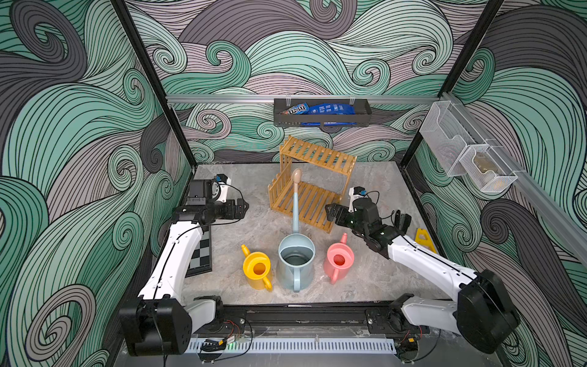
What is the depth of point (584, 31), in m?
0.515
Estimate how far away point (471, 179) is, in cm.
70.4
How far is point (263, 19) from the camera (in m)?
0.772
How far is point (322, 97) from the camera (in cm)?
97.9
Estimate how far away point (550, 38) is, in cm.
57.8
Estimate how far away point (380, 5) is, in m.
0.740
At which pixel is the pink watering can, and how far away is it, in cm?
(339, 258), 79.5 cm
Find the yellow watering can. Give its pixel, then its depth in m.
(257, 265), 0.764 m
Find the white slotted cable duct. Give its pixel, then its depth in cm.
(235, 346), 70.6 cm
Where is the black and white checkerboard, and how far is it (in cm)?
(201, 262), 84.7 cm
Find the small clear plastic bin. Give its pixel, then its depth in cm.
(489, 172), 65.1 cm
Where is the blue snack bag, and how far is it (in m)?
(321, 108), 0.943 m
